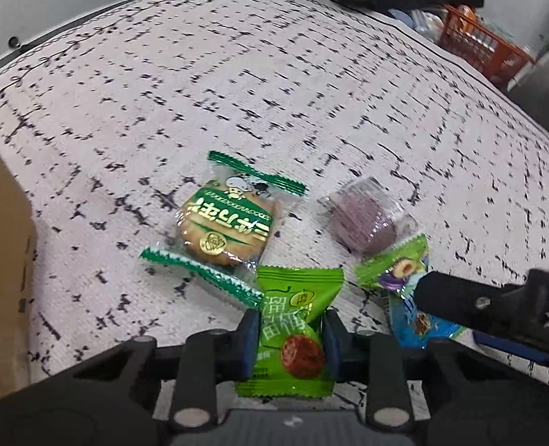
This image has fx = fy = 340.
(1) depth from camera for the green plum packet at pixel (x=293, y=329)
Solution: Approximately 13 centimeters
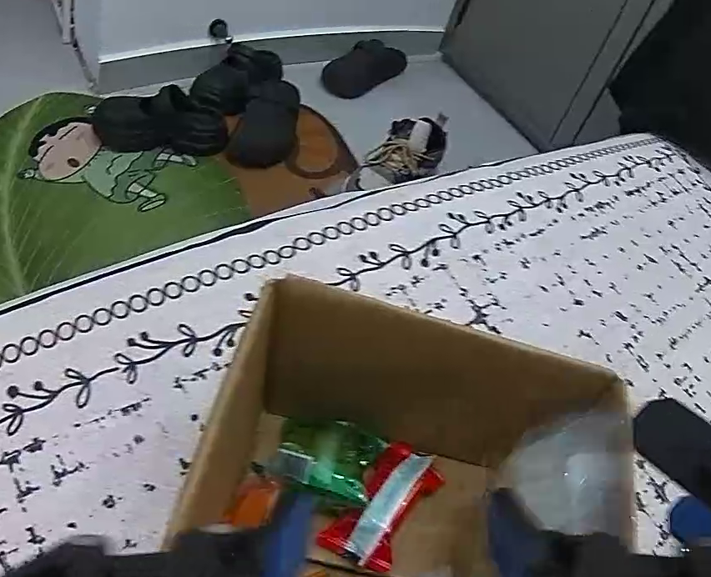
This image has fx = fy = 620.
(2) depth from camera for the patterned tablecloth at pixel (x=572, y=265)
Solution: Approximately 43 centimeters
